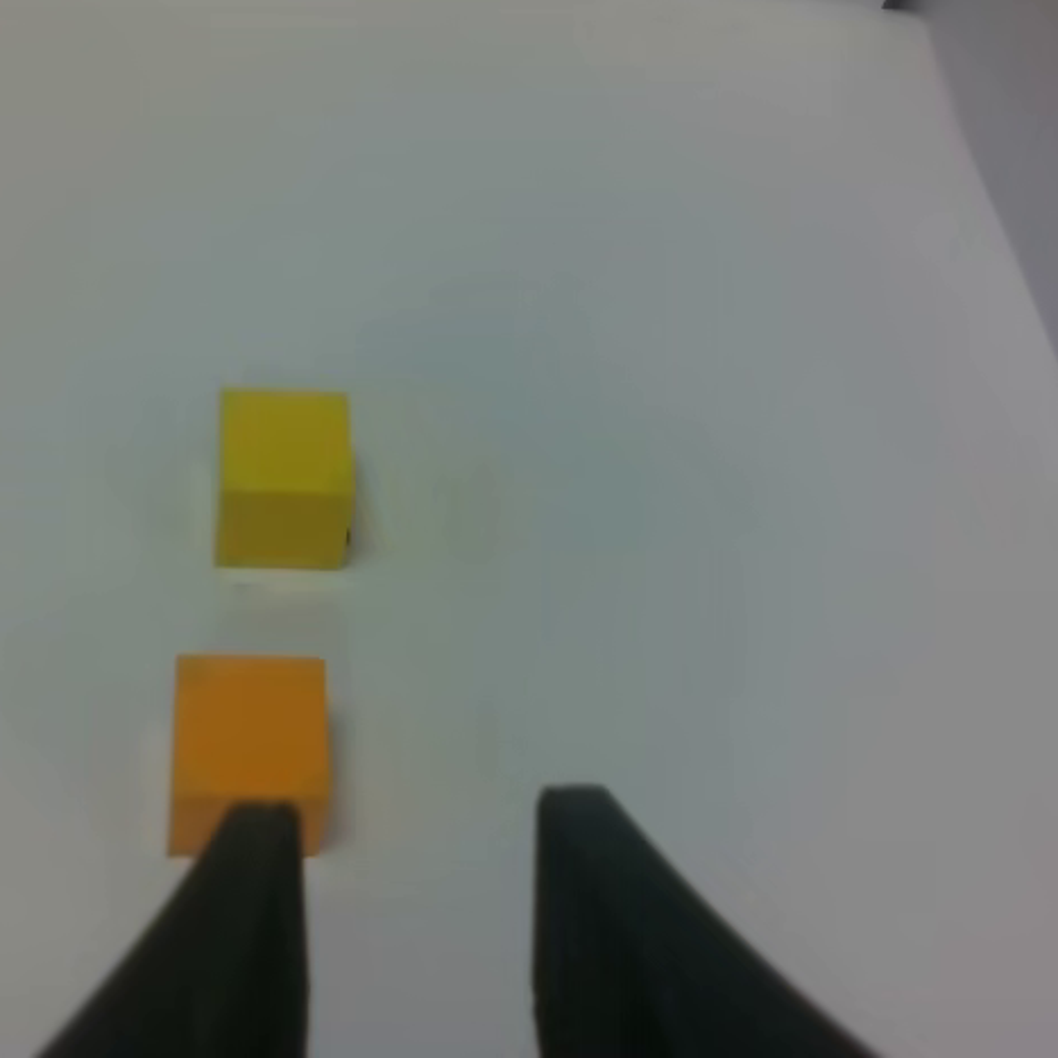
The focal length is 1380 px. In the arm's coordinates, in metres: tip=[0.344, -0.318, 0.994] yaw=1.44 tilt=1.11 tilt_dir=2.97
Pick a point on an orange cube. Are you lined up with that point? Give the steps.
Orange cube: at (248, 735)
Spot straight below the gripper: below the image
Offset right in the image ≈ -0.006 m
Offset up in the image ≈ 0.134 m
Image right, in the arm's axes = (cos(yaw), sin(yaw)) = (cos(1.44), sin(1.44)) = (0.130, 0.991)
Image up, in the arm's axes = (-sin(yaw), cos(yaw)) = (-0.991, 0.130)
Move = offset right × image right + offset up × image up = -0.006 × (0.130, 0.991) + 0.134 × (-0.991, 0.130) = (-0.134, 0.011) m
Target = tip + move = (0.344, -0.318) + (-0.134, 0.011) = (0.210, -0.307) m
Distance to move = √((-0.134)² + 0.011²) = 0.134 m
Lined up (within 0.02 m)? 0.134 ≥ 0.02, so no
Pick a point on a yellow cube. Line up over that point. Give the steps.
Yellow cube: at (286, 474)
Spot straight below the gripper: below the image
Offset right in the image ≈ 0.002 m
Offset up in the image ≈ 0.219 m
Image right, in the arm's axes = (cos(yaw), sin(yaw)) = (cos(1.44), sin(1.44)) = (0.130, 0.991)
Image up, in the arm's axes = (-sin(yaw), cos(yaw)) = (-0.991, 0.130)
Move = offset right × image right + offset up × image up = 0.002 × (0.130, 0.991) + 0.219 × (-0.991, 0.130) = (-0.217, 0.030) m
Target = tip + move = (0.344, -0.318) + (-0.217, 0.030) = (0.127, -0.288) m
Distance to move = √((-0.217)² + 0.030²) = 0.219 m
Already lined up (within 0.02 m)? 0.219 ≥ 0.02, so no
